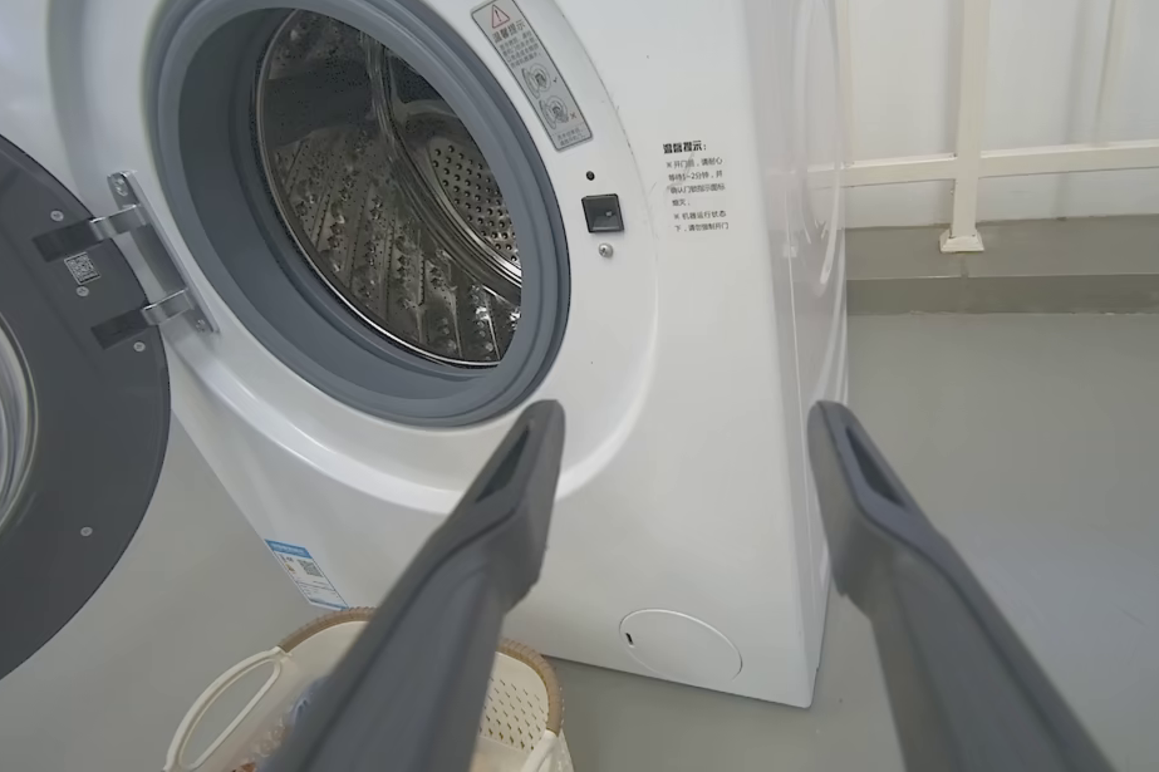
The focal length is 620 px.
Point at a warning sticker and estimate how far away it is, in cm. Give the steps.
Pixel: (501, 20)
Opposite edges: (489, 2), (578, 143)
Size in the image = √((578 − 489)² + (143 − 2)²) = 167 px
True size ≈ 7.8 cm
Distance from the camera = focal length × true size ÷ size in the image = 620 × 7.8 ÷ 167 = 29.0 cm
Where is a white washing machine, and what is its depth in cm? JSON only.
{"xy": [480, 246], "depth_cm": 71.8}
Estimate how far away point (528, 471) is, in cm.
8.3
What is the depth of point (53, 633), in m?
0.430
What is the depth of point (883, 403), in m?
0.838
